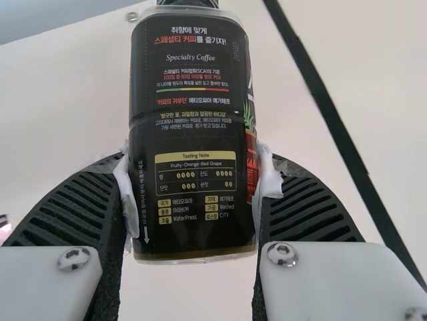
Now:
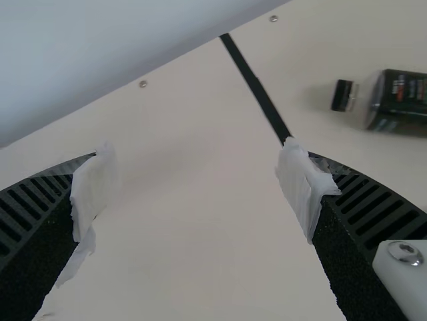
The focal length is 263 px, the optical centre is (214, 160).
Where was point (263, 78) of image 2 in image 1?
[311, 43]
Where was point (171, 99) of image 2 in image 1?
hidden
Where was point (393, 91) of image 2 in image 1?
out of view
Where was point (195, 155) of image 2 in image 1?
hidden
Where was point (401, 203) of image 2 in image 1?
on the gripper
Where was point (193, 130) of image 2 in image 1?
hidden
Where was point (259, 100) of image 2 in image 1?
[306, 71]
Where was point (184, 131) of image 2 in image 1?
hidden
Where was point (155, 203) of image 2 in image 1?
hidden
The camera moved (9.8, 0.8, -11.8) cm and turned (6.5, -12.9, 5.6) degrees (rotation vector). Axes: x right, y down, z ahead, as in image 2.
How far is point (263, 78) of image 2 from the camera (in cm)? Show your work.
Same point in image 1: (311, 43)
Lens distortion: small
Corrected for the turn = (311, 43) rotated by (-6.5, 12.9, -5.6) degrees = (367, 54)
Disparity in x = 367 - 263 = 104 px
Pixels from centre = 367 - 214 = 153 px
Depth = (focal length * move right - pixels from centre * move ahead) / disparity = (263 * 9.8 - 153 * (-11.8)) / 104 = (2577.4 - (-1805.4)) / 104 = 4382.8 / 104 = 42.1 cm
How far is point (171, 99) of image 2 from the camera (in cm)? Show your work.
Same point in image 1: hidden, so can't triangulate
Depth ≈ 44.7 cm
